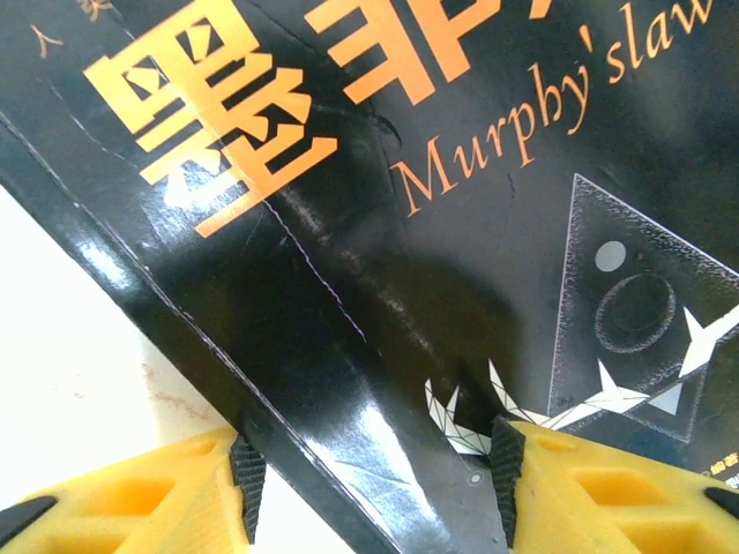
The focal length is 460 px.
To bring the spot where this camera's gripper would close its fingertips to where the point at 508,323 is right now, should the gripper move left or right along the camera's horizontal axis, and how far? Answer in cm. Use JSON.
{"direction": "right", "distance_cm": 2.4}

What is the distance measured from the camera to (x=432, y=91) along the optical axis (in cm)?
6.8

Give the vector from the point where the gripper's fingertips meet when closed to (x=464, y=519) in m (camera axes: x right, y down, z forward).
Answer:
(0.019, 0.018, 0.004)

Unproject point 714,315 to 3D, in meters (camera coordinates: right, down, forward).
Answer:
(0.070, 0.008, 0.091)

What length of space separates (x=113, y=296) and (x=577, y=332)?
0.082 m

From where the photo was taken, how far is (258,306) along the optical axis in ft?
0.243

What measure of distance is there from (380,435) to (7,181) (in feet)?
0.237

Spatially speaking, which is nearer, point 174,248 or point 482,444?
point 174,248

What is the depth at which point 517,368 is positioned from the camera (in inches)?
3.43

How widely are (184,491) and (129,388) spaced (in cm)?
3.3

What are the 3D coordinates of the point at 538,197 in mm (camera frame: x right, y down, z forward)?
(29, -13, 77)

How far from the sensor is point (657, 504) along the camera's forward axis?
0.060m

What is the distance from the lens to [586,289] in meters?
0.084

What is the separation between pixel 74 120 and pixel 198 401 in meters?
0.056

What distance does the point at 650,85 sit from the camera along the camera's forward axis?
0.074m

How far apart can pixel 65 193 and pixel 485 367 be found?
2.93 inches

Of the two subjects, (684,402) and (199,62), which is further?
(684,402)

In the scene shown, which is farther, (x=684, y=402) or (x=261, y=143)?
(x=684, y=402)

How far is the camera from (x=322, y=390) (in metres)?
0.081

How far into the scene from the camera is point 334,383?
0.081 m

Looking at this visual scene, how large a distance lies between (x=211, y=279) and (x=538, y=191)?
5.6 cm

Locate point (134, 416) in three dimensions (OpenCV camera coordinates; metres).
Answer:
(-0.047, 0.028, 0.091)

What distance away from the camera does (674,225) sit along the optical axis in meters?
0.083

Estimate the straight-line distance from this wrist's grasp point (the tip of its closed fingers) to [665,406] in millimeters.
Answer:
62
